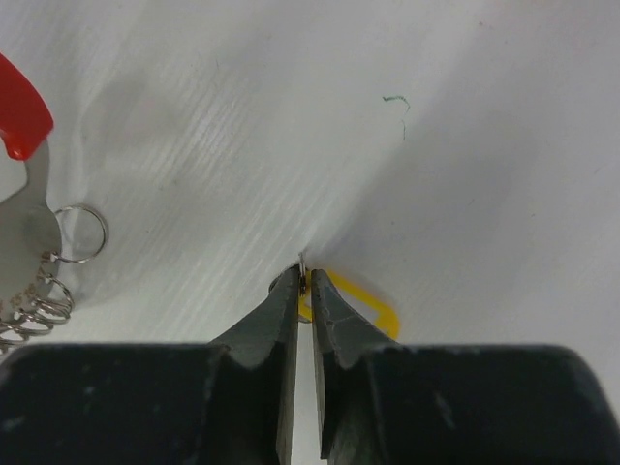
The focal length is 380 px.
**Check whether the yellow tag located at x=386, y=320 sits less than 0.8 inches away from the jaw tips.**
No

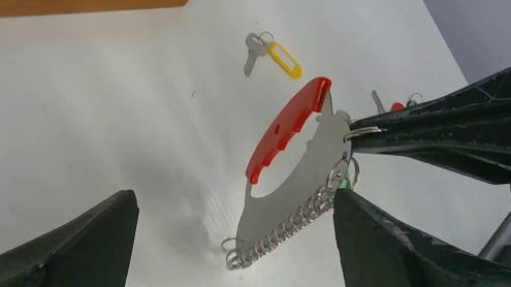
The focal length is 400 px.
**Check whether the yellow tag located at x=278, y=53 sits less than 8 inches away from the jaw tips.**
No

